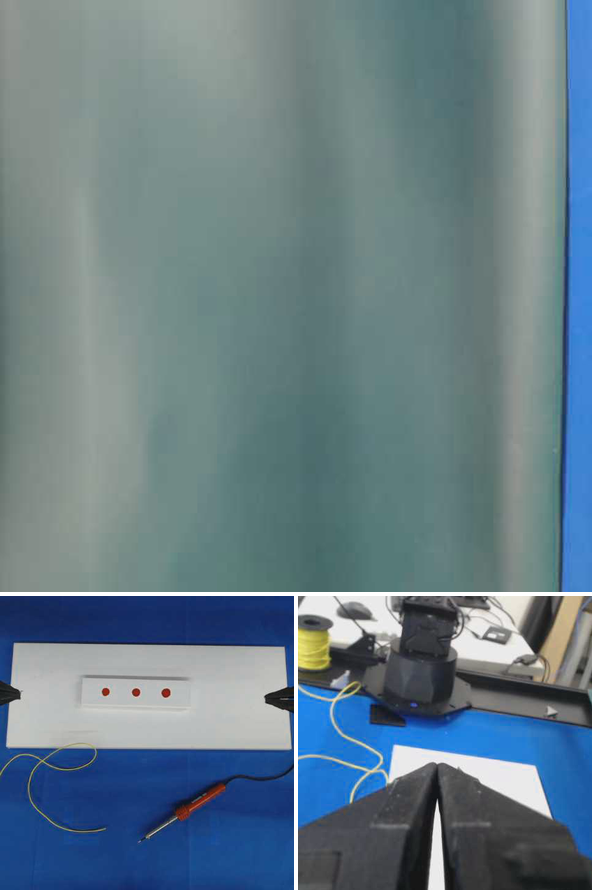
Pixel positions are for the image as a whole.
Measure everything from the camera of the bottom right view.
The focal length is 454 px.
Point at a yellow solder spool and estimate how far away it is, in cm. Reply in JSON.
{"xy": [313, 643], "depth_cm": 83.1}
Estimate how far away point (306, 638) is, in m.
0.823
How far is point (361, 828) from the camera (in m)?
0.080
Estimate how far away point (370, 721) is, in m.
0.732
